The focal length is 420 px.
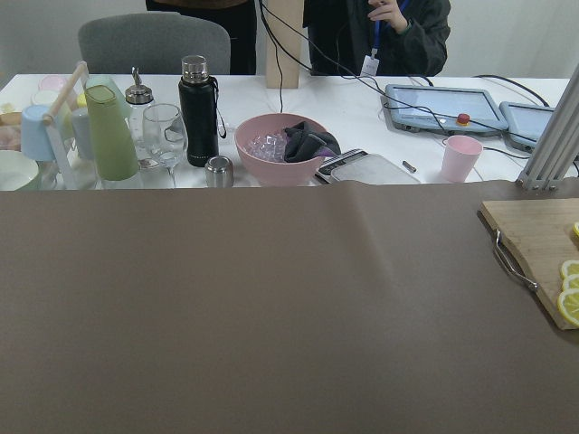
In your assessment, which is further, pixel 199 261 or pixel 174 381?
pixel 199 261

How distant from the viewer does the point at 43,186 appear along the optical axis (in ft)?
2.69

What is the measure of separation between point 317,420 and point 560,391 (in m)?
0.28

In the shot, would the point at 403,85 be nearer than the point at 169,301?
No

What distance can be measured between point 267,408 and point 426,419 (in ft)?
0.55

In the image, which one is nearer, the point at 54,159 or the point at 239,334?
the point at 239,334

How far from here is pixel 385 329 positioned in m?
0.52

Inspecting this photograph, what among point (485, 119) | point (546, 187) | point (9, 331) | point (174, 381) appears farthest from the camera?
point (485, 119)

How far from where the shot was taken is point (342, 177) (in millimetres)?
868

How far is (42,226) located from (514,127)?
1074mm

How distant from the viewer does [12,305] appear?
51.8 centimetres

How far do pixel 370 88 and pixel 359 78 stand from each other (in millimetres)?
74

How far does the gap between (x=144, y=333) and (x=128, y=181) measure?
0.34m

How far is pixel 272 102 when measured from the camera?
1.17 meters

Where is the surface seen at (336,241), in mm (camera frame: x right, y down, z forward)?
(70, 34, 632)

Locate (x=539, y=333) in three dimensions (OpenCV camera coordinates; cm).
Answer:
(31.6, 14.4, 53.0)

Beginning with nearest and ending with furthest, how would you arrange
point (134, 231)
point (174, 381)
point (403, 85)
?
point (174, 381), point (134, 231), point (403, 85)

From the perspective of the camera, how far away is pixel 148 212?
2.147 feet

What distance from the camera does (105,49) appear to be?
124.5 cm

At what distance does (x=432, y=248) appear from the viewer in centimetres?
63.3

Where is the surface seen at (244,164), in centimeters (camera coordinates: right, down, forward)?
(-8.9, -10.9, 82.6)

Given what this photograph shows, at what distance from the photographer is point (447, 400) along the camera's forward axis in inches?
18.09

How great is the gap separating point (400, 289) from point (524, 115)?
0.83 metres
